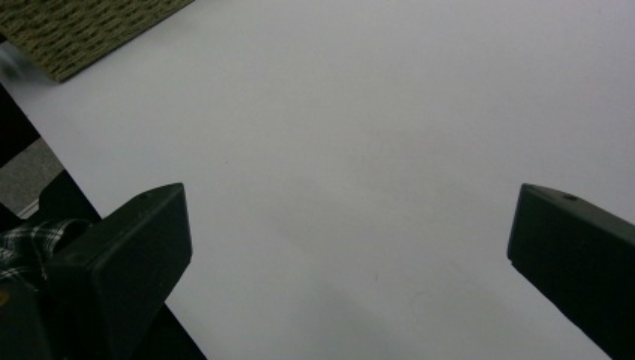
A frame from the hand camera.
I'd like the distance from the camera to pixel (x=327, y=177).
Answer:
0.240 metres.
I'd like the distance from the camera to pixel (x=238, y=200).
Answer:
0.244 metres.
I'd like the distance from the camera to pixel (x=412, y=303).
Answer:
0.184 metres.
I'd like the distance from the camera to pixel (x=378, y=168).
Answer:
0.237 metres.
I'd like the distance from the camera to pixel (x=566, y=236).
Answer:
0.074 metres.
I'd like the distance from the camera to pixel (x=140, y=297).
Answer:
0.066 metres.
